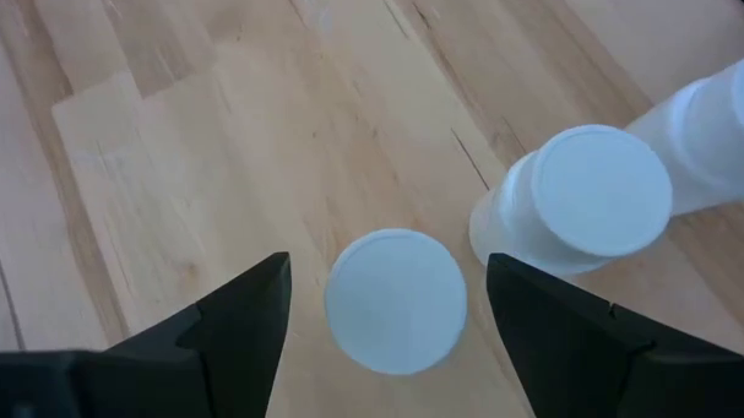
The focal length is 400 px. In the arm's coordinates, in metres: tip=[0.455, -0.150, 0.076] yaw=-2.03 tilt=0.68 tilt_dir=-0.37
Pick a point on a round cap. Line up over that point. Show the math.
Round cap: at (396, 288)
Spot straight below the gripper: (392, 270)
Offset right in the image ≈ 0.000 m
Offset up in the image ≈ -0.005 m
Image right, in the arm's axes = (cos(yaw), sin(yaw)) = (cos(-2.03), sin(-2.03)) = (-0.443, -0.896)
Image up, in the arm's axes = (-sin(yaw), cos(yaw)) = (0.896, -0.443)
Move = offset right * image right + offset up * image up = 0.000 * (-0.443, -0.896) + (-0.005) * (0.896, -0.443) = (-0.004, 0.002) m
Target = tip + move = (0.455, -0.150) + (-0.004, 0.002) = (0.451, -0.148) m
Distance to move = sqrt((-0.004)^2 + 0.002^2) = 0.004 m
Lined up before the move (within 0.02 m)? 0.004 < 0.02, so yes
